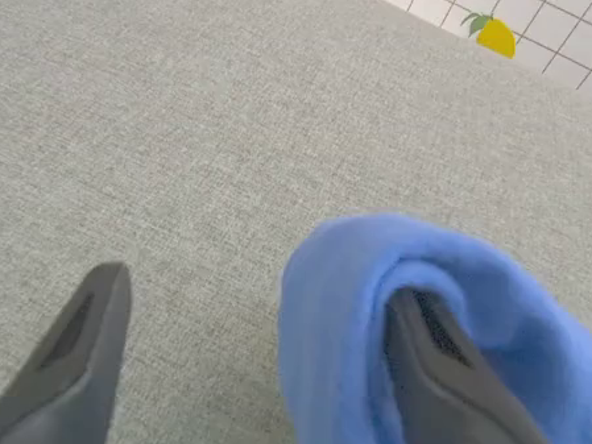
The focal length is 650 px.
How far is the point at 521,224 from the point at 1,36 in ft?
0.764

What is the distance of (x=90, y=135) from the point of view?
0.783 feet

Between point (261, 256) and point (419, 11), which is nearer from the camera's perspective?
point (261, 256)

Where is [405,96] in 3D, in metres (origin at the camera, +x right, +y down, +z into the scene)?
(0.052, -0.061, 0.320)

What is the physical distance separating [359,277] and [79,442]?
0.166 ft

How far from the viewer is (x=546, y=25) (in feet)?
2.843

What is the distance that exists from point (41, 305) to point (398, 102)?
19.8cm

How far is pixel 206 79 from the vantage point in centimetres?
28.2

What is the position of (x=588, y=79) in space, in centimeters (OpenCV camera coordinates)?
(37.9, -18.6, 88.3)

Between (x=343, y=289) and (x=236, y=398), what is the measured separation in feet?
0.283

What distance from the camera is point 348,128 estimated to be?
28.5cm

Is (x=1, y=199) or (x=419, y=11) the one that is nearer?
(x=1, y=199)

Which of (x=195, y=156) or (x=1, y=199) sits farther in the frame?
(x=195, y=156)

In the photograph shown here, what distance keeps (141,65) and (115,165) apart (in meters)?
0.066

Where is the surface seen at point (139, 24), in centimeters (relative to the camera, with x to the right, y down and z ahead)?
(-7.4, -9.3, 29.9)

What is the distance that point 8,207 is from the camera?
0.205 metres

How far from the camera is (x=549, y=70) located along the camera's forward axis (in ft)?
2.945

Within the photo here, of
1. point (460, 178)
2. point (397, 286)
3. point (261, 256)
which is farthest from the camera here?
point (460, 178)

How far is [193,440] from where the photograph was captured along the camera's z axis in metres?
0.169

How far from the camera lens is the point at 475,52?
1.328 ft

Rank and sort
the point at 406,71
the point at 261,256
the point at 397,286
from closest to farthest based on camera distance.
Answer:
the point at 397,286 < the point at 261,256 < the point at 406,71

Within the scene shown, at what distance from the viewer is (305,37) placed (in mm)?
336

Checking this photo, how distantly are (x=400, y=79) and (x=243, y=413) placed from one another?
0.208 metres
